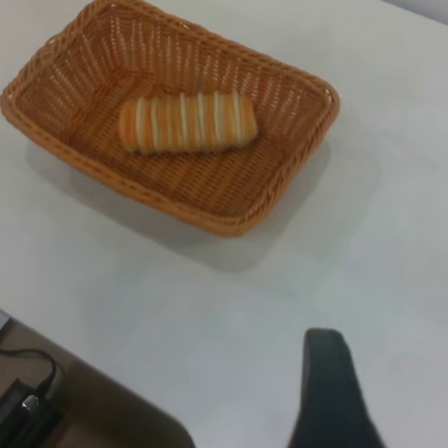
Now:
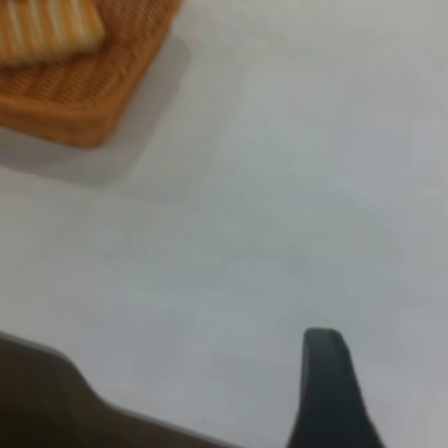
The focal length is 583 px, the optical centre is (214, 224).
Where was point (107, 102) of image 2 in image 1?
[252, 219]
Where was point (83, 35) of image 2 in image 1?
[239, 135]
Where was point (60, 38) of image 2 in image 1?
[218, 135]
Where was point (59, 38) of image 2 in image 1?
[218, 135]
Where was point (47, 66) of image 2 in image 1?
[203, 154]
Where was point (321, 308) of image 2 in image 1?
[416, 431]
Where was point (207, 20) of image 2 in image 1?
[352, 121]
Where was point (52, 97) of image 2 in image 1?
[203, 184]
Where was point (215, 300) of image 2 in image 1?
hidden
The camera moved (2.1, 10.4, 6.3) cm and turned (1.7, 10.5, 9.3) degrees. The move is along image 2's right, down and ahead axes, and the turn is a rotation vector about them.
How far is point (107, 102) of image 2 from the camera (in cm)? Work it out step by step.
Match in image 1: (252, 219)
Lens distortion: small
Corrected for the turn = (252, 219) rotated by (-1.7, -10.5, -9.3) degrees = (145, 239)
Parallax in y = 239 - 102 = 137 px
Pixels from centre = 239 - 224 = 15 px
Depth = (focal length * move down - pixels from centre * move ahead) / parallax = (583 * 10.4 - 15 * 6.3) / 137 = (6063.2 - 94.5) / 137 = 5968.7 / 137 = 43.6 cm
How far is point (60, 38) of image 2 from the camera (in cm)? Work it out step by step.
Match in image 1: (218, 135)
Lens distortion: small
Corrected for the turn = (218, 135) rotated by (-1.7, -10.5, -9.3) degrees = (97, 160)
Parallax in y = 160 - 38 = 122 px
Pixels from centre = 160 - 224 = -64 px
Depth = (focal length * move down - pixels from centre * move ahead) / parallax = (583 * 10.4 - (-64) * 6.3) / 122 = (6063.2 - (-403.2)) / 122 = 6466.4 / 122 = 53.0 cm
